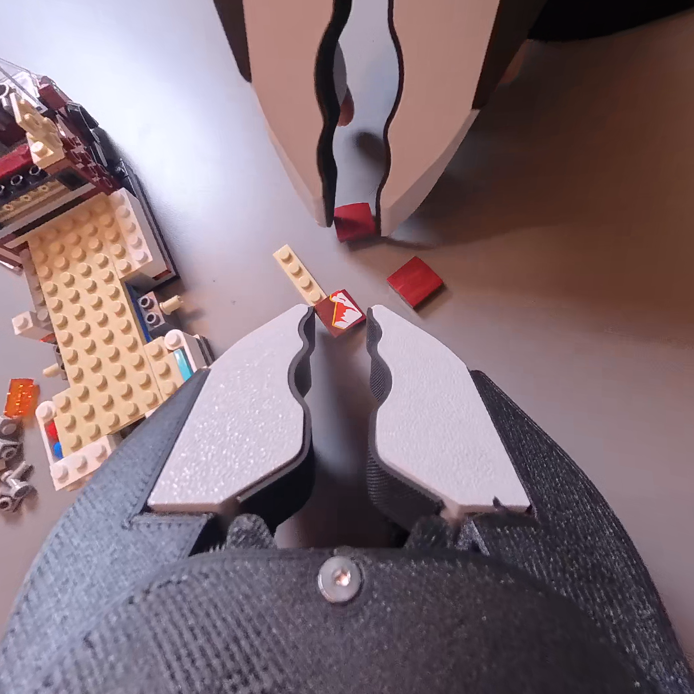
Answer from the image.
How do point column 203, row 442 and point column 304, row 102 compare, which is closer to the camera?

Point column 203, row 442.

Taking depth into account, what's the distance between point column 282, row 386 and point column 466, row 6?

106 millimeters.

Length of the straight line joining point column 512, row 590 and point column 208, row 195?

184 millimeters.

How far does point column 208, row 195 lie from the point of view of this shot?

170 millimeters.

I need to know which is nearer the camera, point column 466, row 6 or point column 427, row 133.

Point column 466, row 6.

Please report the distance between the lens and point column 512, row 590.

51 millimeters.

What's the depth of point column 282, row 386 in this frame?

89 millimeters.

